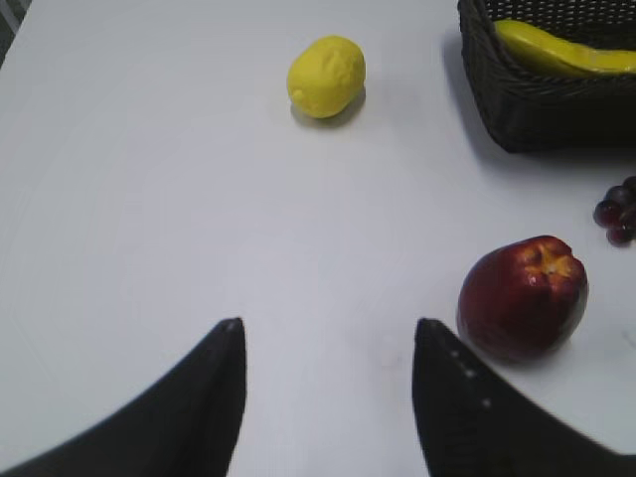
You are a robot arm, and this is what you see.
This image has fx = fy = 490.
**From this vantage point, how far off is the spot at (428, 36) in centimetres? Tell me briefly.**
It's roughly 50.3 centimetres from the lens.

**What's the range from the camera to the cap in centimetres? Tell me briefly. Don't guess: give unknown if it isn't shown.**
unknown

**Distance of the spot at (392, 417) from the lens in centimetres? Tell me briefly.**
That's 30.8 centimetres.

